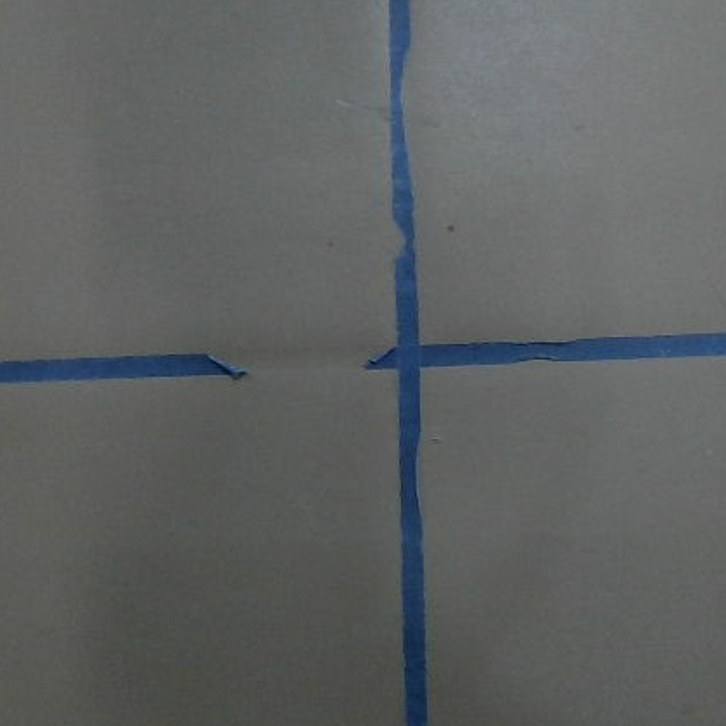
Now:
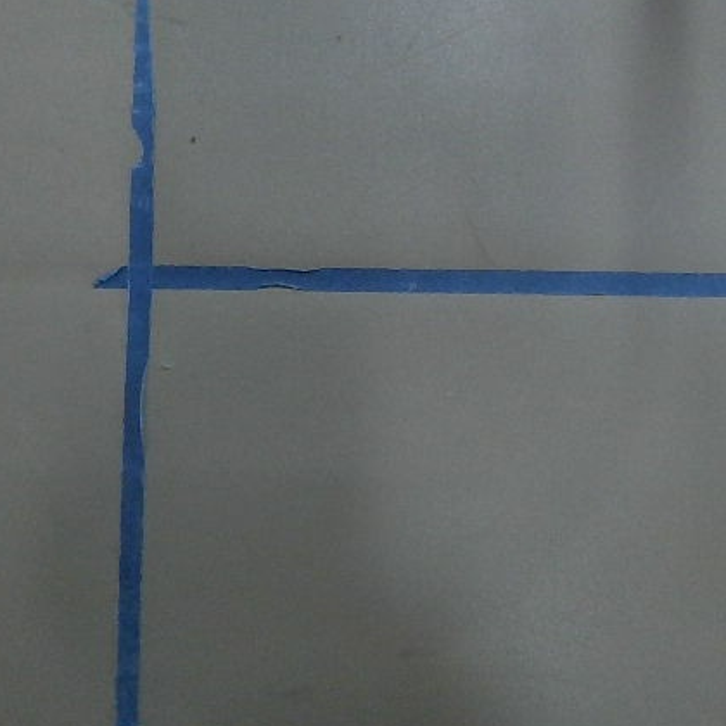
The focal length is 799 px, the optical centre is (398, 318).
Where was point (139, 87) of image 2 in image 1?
[398, 183]
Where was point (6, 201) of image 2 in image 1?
[281, 293]
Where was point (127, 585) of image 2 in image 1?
[412, 652]
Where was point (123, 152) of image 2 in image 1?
[386, 244]
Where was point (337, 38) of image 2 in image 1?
[577, 129]
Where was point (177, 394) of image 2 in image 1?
[449, 466]
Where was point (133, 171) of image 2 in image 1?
[397, 260]
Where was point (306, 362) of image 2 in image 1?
[570, 429]
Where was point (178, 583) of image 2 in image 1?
[461, 649]
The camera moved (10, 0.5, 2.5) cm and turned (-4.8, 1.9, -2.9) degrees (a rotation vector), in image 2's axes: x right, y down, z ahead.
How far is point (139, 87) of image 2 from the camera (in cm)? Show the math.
In image 1: (398, 183)
Lens distortion: small
Without the rotation = (398, 183) rotated by (4.8, -1.9, 2.9) degrees = (380, 112)
Disparity in x = 380 - 139 = 241 px
Pixels from centre = 380 - 398 = -18 px
Depth = (focal length * move right - pixels from centre * move ahead) / disparity = (799 * 10 - (-18) * 2.5) / 241 = (7990 - (-45)) / 241 = 8035 / 241 = 33.3 cm
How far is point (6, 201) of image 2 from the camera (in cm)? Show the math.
In image 1: (281, 293)
Lens distortion: small
Without the rotation = (281, 293) rotated by (4.8, -1.9, 2.9) degrees = (256, 219)
Disparity in x = 256 - 6 = 250 px
Pixels from centre = 256 - 398 = -142 px
Depth = (focal length * move right - pixels from centre * move ahead) / disparity = (799 * 10 - (-142) * 2.5) / 250 = (7990 - (-355)) / 250 = 8345 / 250 = 33.4 cm
